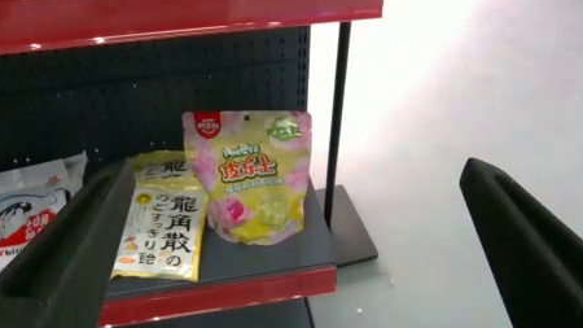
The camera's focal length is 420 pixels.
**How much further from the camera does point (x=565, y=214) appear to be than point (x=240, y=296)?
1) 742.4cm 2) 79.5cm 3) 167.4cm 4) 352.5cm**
2

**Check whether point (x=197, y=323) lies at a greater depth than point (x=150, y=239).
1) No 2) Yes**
2

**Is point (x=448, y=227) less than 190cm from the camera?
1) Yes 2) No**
1

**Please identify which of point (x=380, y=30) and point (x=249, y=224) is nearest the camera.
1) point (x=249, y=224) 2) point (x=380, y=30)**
1

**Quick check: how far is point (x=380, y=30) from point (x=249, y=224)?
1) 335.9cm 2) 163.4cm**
2

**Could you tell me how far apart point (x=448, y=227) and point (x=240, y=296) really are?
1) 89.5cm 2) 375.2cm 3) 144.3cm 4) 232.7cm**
1

